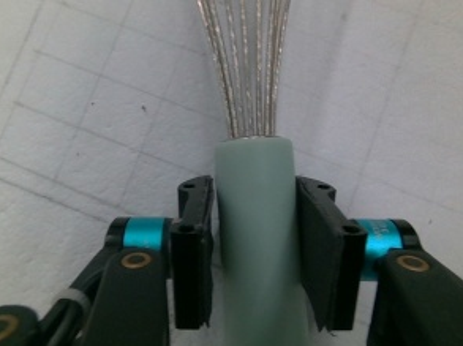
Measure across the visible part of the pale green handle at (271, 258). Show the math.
True size ≈ 1.8 cm
Edge pixels: (224, 261), (298, 257)
Size in pixels = √((298 - 224)² + (261 - 257)²) = 74 px
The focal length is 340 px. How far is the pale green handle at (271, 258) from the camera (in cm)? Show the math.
Distance = focal length × true size / size in pixels = 340 × 1.8 / 74 = 8.3 cm
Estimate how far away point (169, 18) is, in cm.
11.8
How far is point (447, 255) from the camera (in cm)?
10.7
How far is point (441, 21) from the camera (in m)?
0.115
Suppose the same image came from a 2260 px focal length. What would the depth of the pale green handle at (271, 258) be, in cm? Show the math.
Distance = focal length × true size / size in pixels = 2260 × 1.8 / 74 = 55.0 cm
